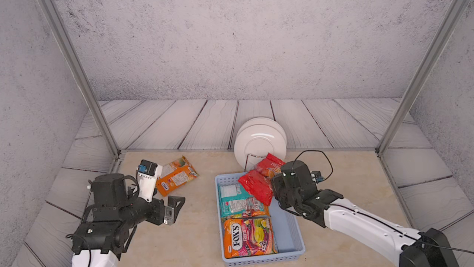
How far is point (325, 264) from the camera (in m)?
0.904
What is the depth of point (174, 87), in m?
1.039
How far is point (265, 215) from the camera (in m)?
0.986
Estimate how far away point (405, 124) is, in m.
1.114
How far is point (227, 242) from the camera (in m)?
0.897
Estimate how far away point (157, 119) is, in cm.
114.6
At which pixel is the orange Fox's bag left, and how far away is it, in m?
(243, 237), 0.895 m
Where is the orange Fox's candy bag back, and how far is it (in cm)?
(176, 173), 113.0 cm
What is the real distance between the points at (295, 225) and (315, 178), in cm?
18.7
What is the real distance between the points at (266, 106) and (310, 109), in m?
0.177
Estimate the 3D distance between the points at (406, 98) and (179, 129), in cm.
88.8
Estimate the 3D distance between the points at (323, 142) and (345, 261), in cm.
53.5
